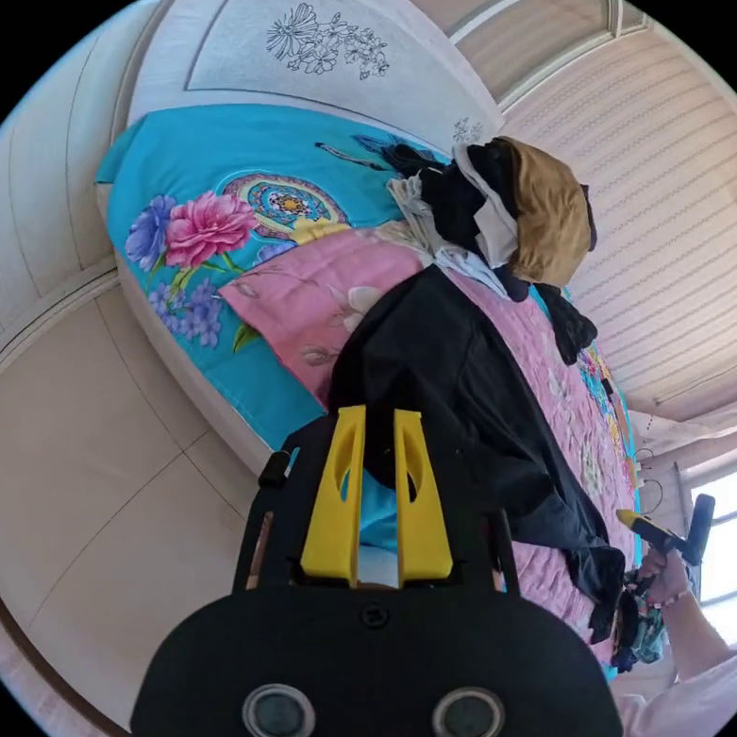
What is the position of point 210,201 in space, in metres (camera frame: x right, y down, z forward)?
(-0.205, -0.223, 0.279)

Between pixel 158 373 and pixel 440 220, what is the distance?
0.816 metres

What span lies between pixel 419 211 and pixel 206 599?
101.8 centimetres

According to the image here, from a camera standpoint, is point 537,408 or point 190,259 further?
point 537,408

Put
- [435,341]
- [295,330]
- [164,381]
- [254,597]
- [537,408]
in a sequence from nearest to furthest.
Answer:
[254,597] < [295,330] < [435,341] < [537,408] < [164,381]

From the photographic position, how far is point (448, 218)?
406 millimetres

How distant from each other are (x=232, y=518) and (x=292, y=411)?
55.2 centimetres

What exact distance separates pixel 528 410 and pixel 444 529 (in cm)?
39.3

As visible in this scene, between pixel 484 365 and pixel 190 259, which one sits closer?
pixel 190 259

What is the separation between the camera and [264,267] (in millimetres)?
264

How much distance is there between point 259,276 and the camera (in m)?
0.257

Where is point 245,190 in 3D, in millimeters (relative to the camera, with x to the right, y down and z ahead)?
(-173, -255, 312)

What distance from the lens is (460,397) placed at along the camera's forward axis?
299mm

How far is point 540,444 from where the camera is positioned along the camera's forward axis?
1.189ft

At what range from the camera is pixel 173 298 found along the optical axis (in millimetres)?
261

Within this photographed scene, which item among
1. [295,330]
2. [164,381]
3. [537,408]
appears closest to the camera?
[295,330]

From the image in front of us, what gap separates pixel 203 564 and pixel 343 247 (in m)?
0.762

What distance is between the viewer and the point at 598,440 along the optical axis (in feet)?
2.149

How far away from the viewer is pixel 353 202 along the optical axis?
0.436 m

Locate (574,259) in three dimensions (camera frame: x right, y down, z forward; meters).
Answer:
(0.392, -0.227, 0.404)

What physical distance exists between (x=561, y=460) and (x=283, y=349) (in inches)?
20.07

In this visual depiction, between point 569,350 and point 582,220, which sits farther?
point 569,350

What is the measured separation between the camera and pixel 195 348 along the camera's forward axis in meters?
0.259
